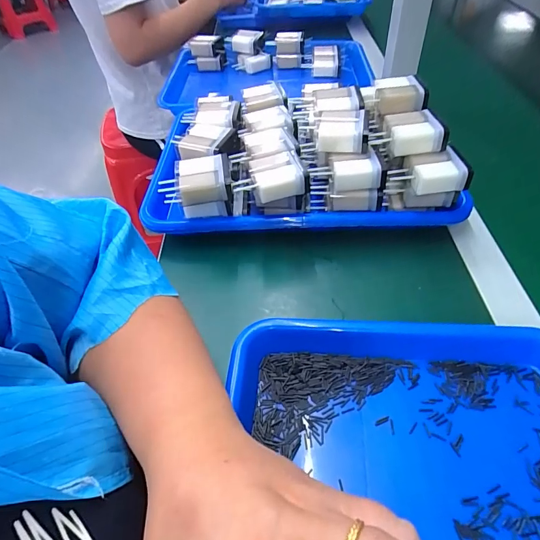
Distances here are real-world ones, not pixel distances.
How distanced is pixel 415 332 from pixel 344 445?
0.096 m

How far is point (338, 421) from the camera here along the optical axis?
10.43 inches

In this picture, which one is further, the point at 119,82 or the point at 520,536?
the point at 119,82

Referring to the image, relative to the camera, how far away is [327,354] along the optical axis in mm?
296

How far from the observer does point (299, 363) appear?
0.957ft

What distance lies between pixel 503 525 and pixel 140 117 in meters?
1.001

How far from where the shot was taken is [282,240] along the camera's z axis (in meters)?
0.390

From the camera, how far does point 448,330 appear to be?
0.919 ft

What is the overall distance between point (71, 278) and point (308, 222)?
210 mm

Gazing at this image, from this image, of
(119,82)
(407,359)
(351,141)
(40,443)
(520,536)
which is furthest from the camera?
(119,82)

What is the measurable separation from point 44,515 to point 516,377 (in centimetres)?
29.8

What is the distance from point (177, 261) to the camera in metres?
0.379

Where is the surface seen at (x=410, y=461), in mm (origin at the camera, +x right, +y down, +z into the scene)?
(91, 124, 245)

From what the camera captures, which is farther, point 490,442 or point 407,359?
point 407,359

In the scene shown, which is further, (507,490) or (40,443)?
(507,490)

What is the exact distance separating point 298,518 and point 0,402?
4.95 inches

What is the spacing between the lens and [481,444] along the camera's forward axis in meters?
0.248

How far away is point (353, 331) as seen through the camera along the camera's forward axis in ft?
0.943

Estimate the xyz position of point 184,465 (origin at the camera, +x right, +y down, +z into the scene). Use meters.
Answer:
(-0.038, 0.088, 0.173)

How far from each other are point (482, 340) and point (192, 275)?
253 mm

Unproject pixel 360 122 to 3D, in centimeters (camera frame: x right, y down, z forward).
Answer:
(8.4, -13.6, 34.5)

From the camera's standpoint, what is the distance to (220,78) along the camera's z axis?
699mm

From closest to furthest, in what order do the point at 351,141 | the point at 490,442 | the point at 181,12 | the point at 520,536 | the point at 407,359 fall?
the point at 520,536, the point at 490,442, the point at 407,359, the point at 351,141, the point at 181,12
